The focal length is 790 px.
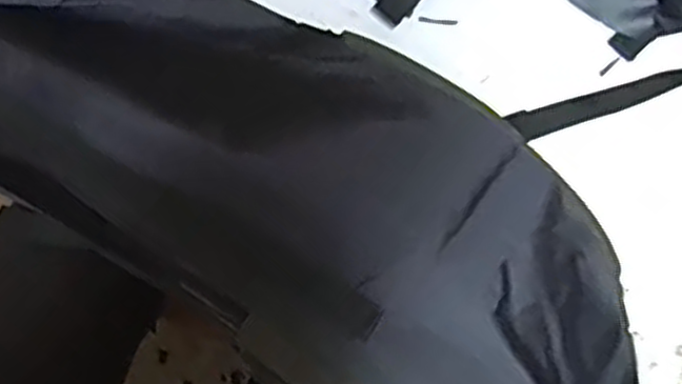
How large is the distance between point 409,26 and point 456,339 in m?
0.22

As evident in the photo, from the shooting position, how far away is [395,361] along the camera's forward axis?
0.42m

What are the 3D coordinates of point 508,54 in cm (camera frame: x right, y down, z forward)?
(11.0, -9.3, 55.5)

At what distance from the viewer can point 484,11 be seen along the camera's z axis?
1.840ft

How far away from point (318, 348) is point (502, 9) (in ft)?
0.92

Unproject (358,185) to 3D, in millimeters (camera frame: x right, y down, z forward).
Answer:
(8, -4, 454)

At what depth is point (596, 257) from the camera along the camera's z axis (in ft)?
1.55

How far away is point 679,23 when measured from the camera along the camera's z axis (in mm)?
563

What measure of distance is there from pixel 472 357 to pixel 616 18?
0.870 feet

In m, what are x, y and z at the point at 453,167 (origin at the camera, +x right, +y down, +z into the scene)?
(0.061, -0.014, 0.462)

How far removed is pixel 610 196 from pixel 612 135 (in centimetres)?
4.1

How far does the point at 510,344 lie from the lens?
44.0 cm

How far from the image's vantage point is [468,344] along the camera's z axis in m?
0.43

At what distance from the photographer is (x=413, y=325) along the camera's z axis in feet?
1.41

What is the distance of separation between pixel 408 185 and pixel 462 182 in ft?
0.10

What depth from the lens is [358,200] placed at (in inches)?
17.69

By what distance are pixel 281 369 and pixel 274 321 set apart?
0.083 ft

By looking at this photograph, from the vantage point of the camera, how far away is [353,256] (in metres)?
0.44
